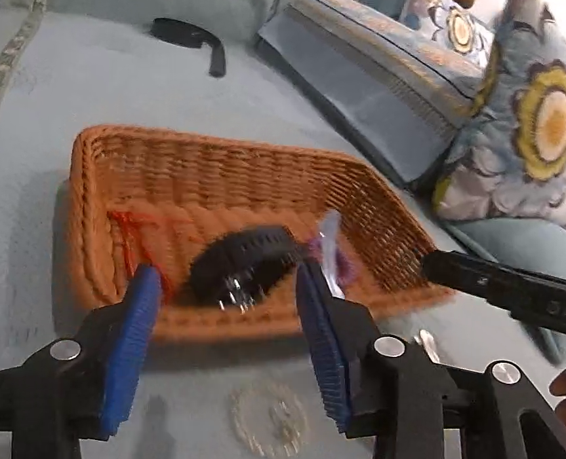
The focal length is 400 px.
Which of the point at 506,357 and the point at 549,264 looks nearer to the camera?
the point at 506,357

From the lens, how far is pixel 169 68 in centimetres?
67.5

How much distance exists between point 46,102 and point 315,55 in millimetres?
664

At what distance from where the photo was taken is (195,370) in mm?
241

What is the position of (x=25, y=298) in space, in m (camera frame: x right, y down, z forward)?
(-0.164, 0.051, 0.221)

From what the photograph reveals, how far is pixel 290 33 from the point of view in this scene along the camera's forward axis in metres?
0.990

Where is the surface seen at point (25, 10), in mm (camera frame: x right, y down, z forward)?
(-629, -531, 736)

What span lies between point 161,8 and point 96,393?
1087 millimetres

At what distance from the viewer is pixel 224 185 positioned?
1.182 feet

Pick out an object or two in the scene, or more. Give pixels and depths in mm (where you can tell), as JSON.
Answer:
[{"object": "black strap", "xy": [190, 35], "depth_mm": 901}, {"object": "beige bead bracelet", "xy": [268, 417]}, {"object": "orange wicker basket", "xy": [230, 171], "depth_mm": 358}, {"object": "red cord", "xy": [131, 226]}, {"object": "pale blue clip", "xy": [330, 240], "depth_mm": 332}, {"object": "black watch", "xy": [243, 263], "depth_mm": 233}]

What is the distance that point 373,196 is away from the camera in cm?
40.1

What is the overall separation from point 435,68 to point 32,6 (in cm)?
95.1

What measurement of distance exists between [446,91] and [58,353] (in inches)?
27.43

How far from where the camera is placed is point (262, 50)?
1065mm

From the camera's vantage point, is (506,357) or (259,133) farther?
(259,133)

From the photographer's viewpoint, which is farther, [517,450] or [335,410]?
[335,410]

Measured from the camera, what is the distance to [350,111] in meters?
0.770

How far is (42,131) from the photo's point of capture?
36.5cm
